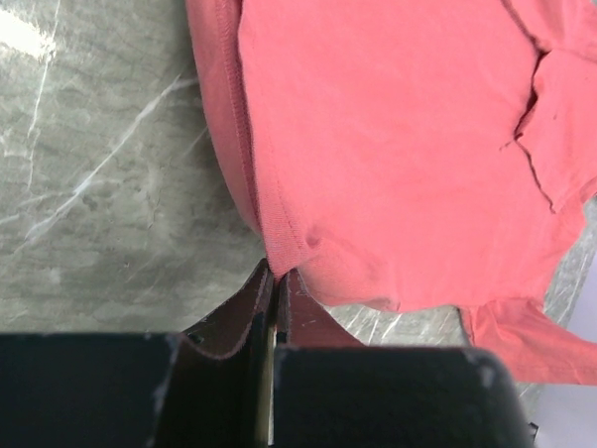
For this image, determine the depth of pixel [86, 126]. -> 18.7 cm
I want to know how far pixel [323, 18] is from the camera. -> 24.5 cm
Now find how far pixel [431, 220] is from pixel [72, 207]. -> 29.3 cm
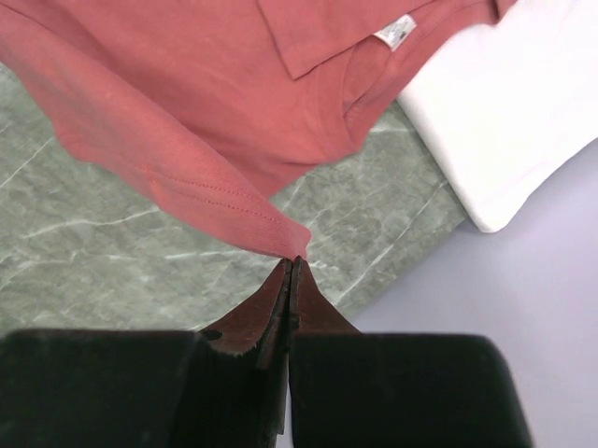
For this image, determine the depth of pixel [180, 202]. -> 16.3 cm
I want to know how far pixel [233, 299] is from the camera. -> 35.4 cm
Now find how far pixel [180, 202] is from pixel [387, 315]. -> 31.3 cm
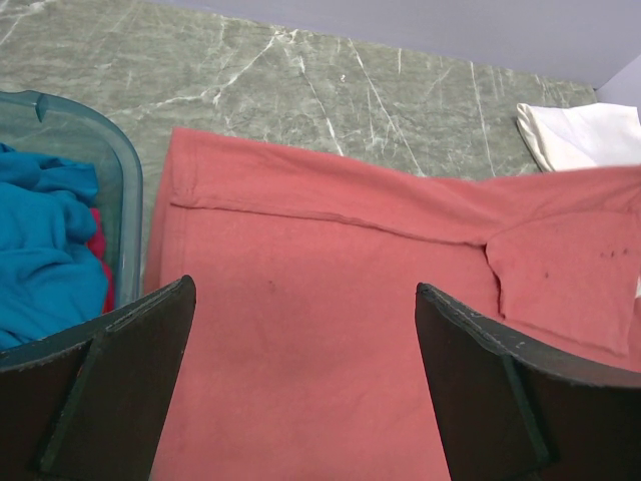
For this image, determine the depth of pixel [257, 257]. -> 38.8 cm
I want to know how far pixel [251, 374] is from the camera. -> 33.9 cm
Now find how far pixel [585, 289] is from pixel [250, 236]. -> 45.4 cm
